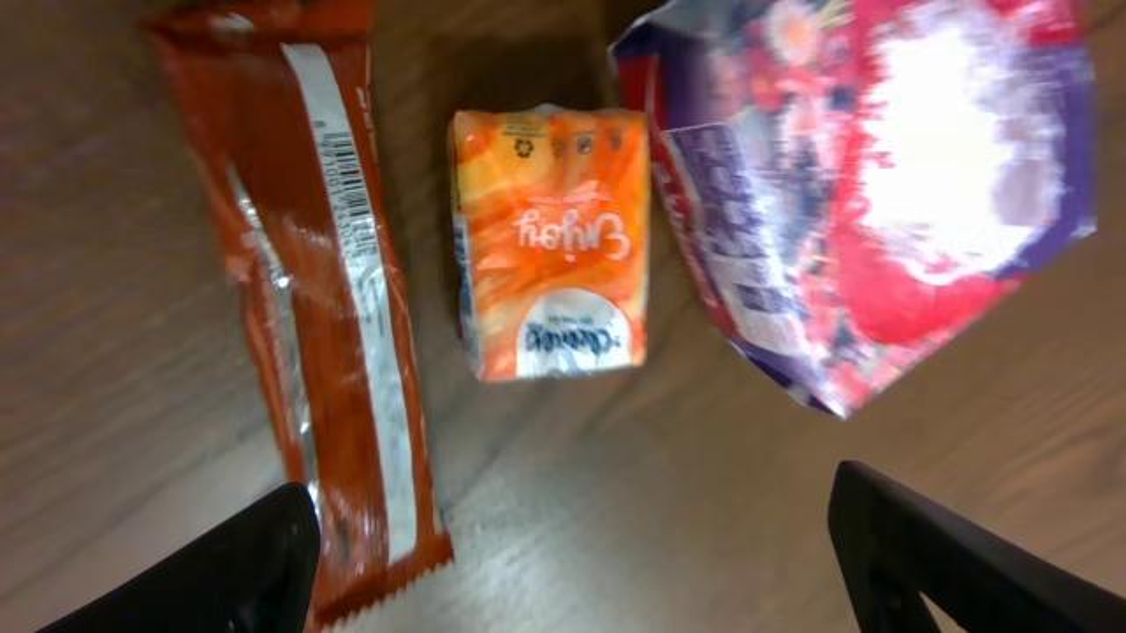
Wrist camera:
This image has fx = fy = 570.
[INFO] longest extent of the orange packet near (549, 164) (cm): 7.4
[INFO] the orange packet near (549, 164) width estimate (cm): 5.2
